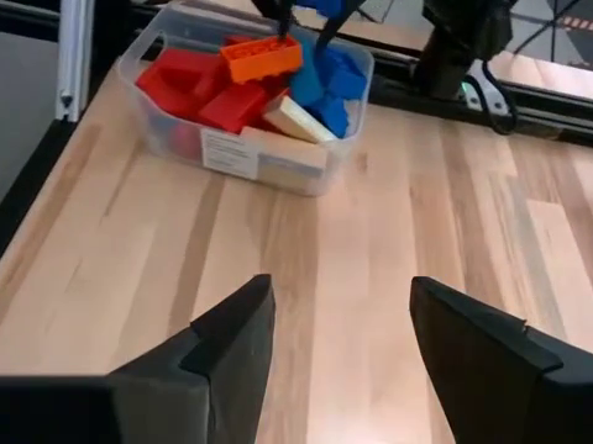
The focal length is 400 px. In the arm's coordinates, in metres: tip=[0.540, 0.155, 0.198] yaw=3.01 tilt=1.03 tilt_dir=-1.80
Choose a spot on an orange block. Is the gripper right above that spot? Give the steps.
Orange block: pixel (263, 57)
Spot straight below the gripper: (280, 434)
Offset right in the picture ≈ -0.039 m
Offset up in the picture ≈ 0.261 m
Picture right, in the arm's axes = (cos(yaw), sin(yaw)) = (cos(3.01), sin(3.01)) = (-0.991, 0.131)
Picture up, in the arm's axes = (-sin(yaw), cos(yaw)) = (-0.131, -0.991)
Move = offset right * picture right + offset up * picture up = -0.039 * (-0.991, 0.131) + 0.261 * (-0.131, -0.991) = (0.004, -0.264) m
New position = tip + move = (0.540, 0.155) + (0.004, -0.264) = (0.544, -0.109) m
Length of the move = sqrt(0.004^2 + (-0.264)^2) = 0.264 m
Lined up (within 0.02 m)? 0.264 >= 0.02, so no
